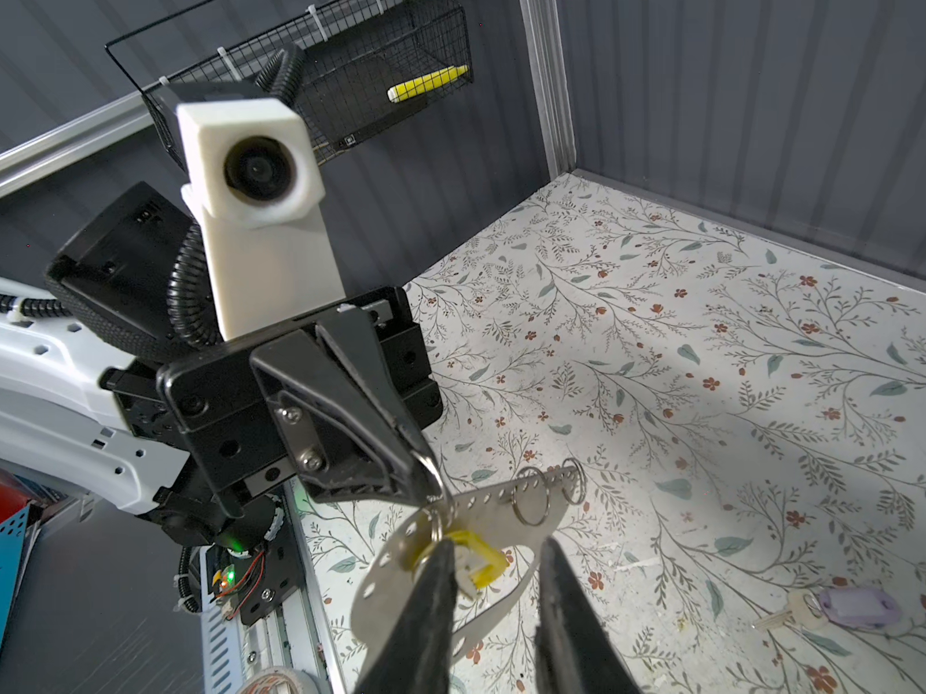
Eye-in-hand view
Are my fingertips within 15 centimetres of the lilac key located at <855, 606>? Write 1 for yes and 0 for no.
0
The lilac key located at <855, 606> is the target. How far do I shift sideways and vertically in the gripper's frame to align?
right: 26.7 centimetres and down: 21.1 centimetres
